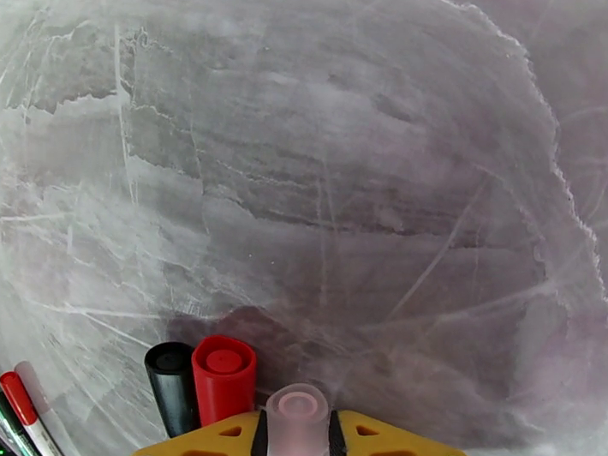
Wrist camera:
Pushing the pink highlighter at column 297, row 410 to the white marker at column 12, row 384 moves it, in depth from the camera, farther
Left/right direction to push the white marker at column 12, row 384 to the pink highlighter at column 297, row 410: right.
best vertical move in the frame to get closer to the white marker at column 12, row 384: down
